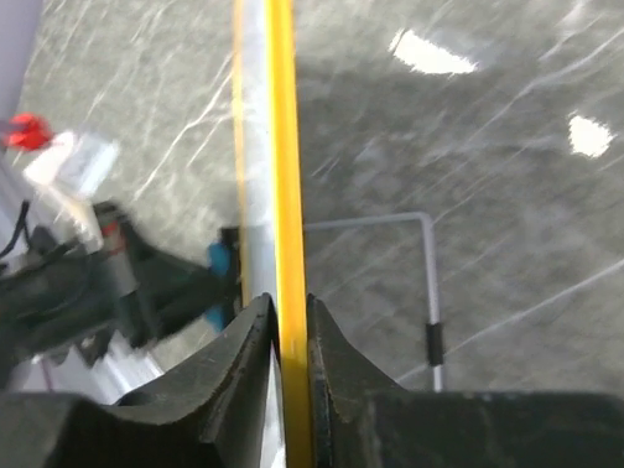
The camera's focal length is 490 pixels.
What depth does the camera see point column 519, row 167 at? Round it.
Answer:
28 cm
I'd like the distance from the camera to point column 88, row 242. Round it.
Answer:
29 cm
What's the camera depth reading for point column 375, row 32? Round it.
Answer:
34 cm
please estimate depth for point column 433, row 97
Round it.
Answer:
31 cm
